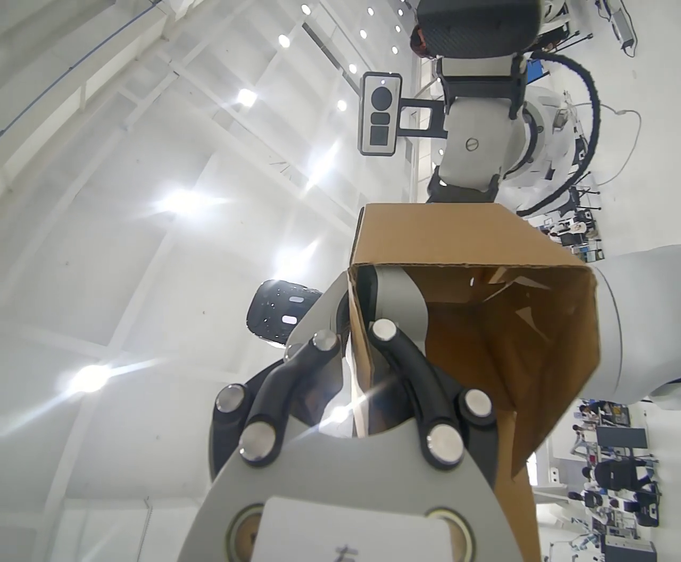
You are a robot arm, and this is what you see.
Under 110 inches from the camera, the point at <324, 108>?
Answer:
no
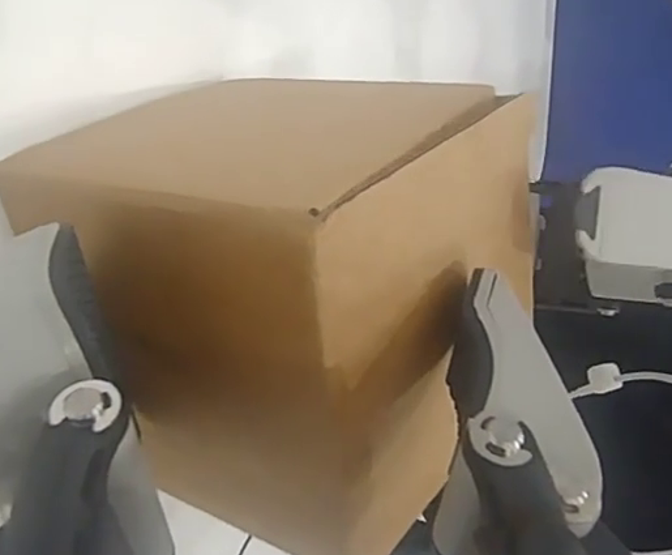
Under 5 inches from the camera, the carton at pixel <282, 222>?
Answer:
yes
